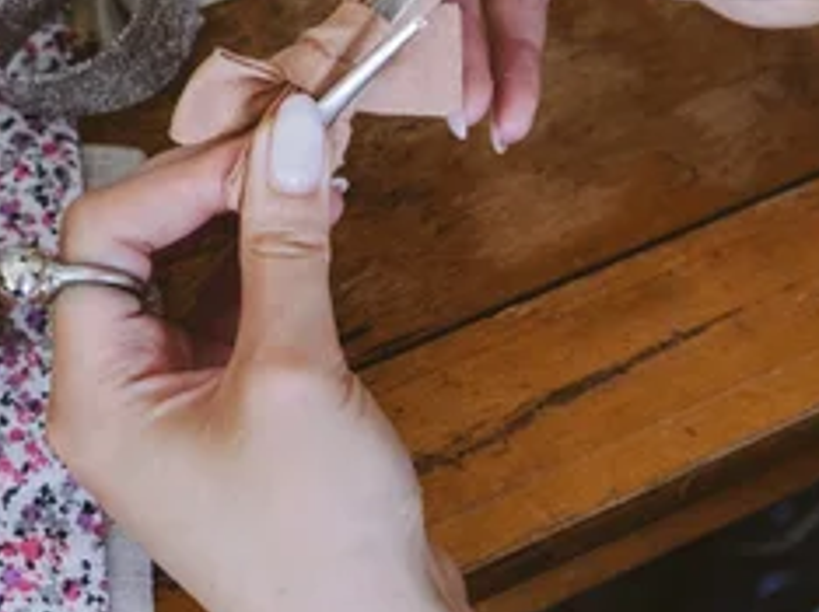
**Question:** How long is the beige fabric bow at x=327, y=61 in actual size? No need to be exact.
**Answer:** 8 centimeters

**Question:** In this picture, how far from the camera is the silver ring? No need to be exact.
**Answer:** 91 centimeters

